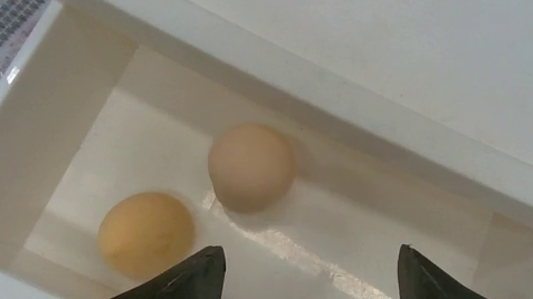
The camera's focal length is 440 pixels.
How far would the fingers have to move in a straight line to touch the drawer @ (340,280)? In cm, please. -> 9.1 centimetres
